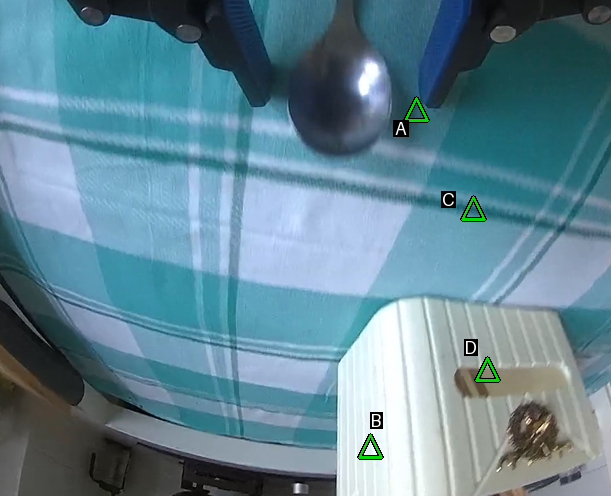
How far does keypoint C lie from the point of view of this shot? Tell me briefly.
14.8 cm, roughly.
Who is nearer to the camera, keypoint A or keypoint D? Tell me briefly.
Keypoint A.
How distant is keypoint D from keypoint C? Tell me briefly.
Estimated: 9.5 cm.
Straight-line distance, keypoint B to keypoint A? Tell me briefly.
roughly 17.2 cm
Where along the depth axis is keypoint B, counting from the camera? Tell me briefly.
16.7 cm from the camera.
